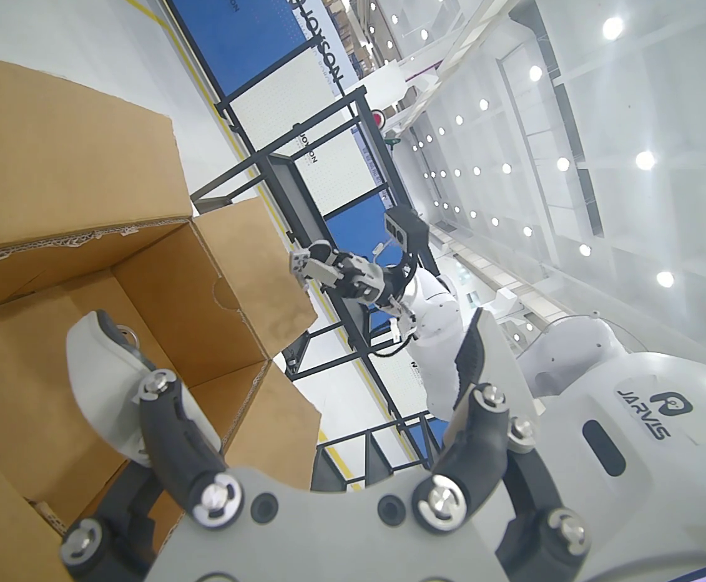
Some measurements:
Which is nearer to the camera, would you say: pixel 57,231 or pixel 253,379?
A) pixel 253,379
B) pixel 57,231
Answer: B)
Which is nearer to the camera, would you say: pixel 465,178 or pixel 270,30?
A) pixel 465,178
B) pixel 270,30
Answer: B)
Which is nearer to the camera, would you say: pixel 646,314 or pixel 356,141?
A) pixel 646,314
B) pixel 356,141
Answer: B)
how about pixel 640,227, is it farther than 8.6 feet from the camera
A) No
B) Yes
Answer: B)
how far is it pixel 253,379 to pixel 465,178
A) 14 feet
B) 41 feet
C) 24 feet
Answer: C)
Could you tell me how far apart pixel 640,227 and pixel 356,141 really are?
A) 14 feet
B) 19 feet
Answer: A)
